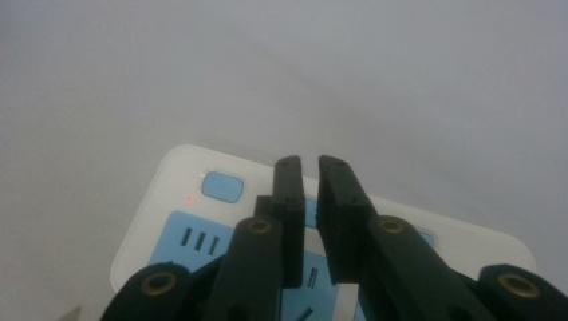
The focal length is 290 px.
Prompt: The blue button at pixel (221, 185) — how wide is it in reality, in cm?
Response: 1.2 centimetres

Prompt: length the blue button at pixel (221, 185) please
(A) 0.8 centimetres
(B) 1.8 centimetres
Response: B

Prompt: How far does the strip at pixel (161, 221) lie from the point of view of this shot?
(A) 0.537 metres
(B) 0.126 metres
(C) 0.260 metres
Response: B

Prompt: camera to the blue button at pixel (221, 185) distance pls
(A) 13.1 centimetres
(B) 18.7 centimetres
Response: A

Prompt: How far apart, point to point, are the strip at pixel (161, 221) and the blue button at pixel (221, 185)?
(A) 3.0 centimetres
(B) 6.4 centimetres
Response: A

